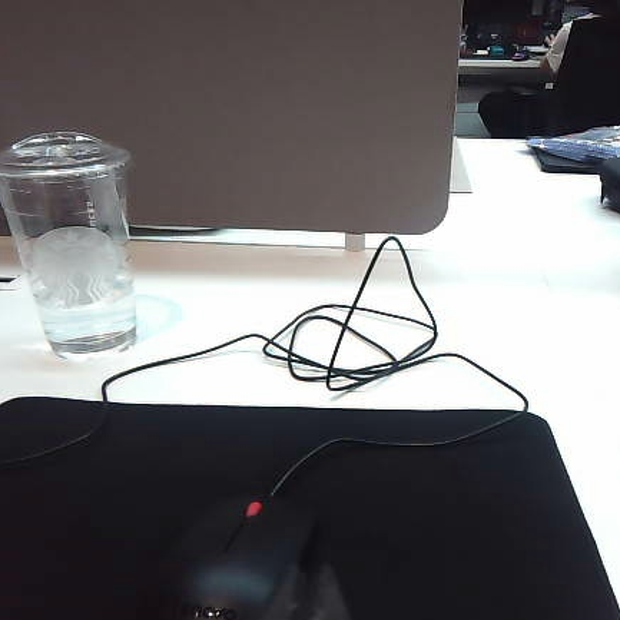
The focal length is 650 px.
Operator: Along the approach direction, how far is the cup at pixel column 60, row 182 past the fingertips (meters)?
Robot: About 0.353 meters along the axis.
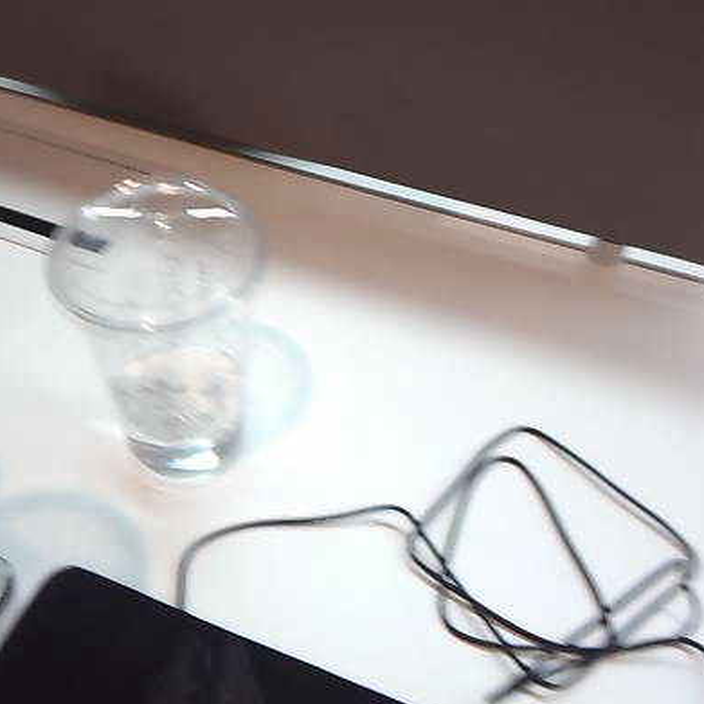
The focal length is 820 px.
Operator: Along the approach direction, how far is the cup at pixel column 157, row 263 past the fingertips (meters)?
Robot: About 0.264 meters along the axis.
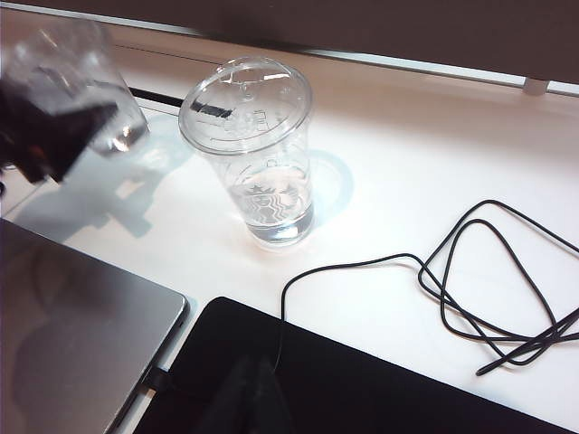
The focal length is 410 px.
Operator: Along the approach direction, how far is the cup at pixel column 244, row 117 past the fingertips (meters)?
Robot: About 0.217 meters along the axis.
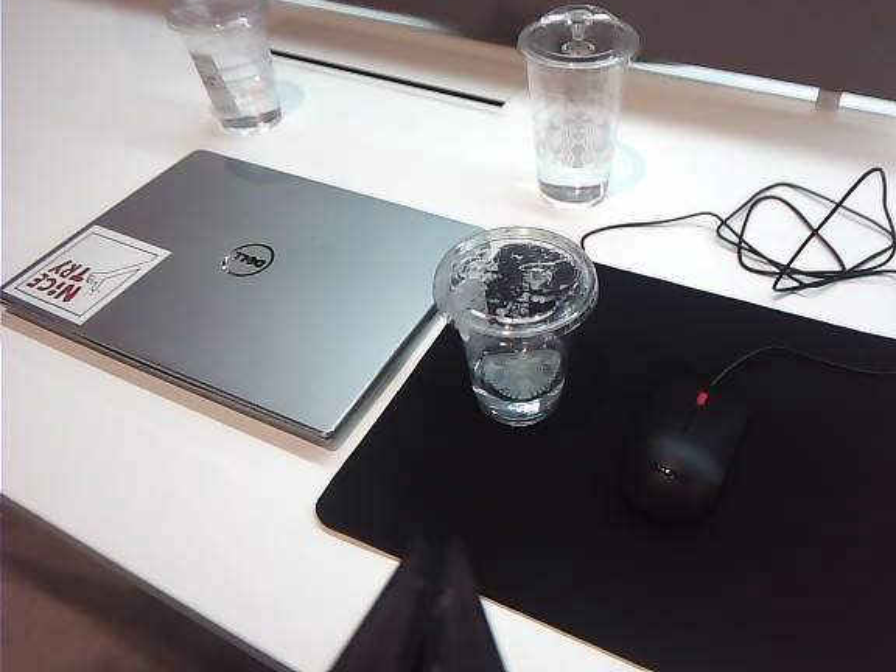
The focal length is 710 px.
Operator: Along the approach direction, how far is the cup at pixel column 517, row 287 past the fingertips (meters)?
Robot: About 0.287 meters along the axis.
